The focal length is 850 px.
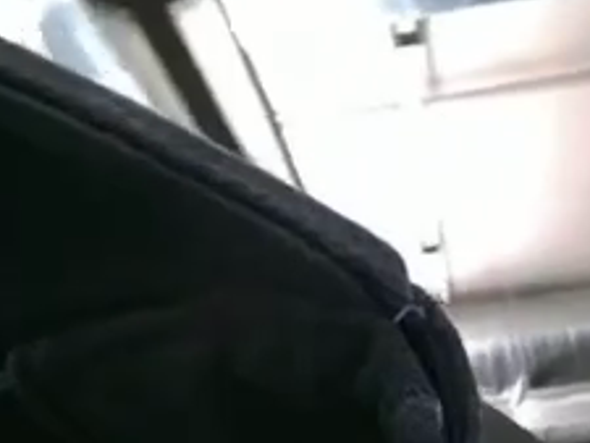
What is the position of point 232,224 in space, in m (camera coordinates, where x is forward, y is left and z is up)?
(0.106, 0.008, 0.000)

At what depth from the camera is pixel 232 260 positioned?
0.108 meters

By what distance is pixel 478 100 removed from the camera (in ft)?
9.841

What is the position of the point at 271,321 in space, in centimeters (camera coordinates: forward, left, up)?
(10.9, 0.3, -1.3)

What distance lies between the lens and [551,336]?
3936 millimetres

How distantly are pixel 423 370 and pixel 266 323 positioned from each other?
24 millimetres

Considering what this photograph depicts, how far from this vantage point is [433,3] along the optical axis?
6.420 ft

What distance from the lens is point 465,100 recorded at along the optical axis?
3.000 metres

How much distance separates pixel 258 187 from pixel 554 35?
2.827m

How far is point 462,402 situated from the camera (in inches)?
3.61

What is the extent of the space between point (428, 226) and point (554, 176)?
56.9 cm

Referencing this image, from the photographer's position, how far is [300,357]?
0.109 meters

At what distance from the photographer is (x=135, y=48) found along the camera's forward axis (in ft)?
4.530

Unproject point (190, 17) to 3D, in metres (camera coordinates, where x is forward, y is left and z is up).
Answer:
(1.375, 0.166, 0.324)

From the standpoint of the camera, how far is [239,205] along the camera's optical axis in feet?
0.344
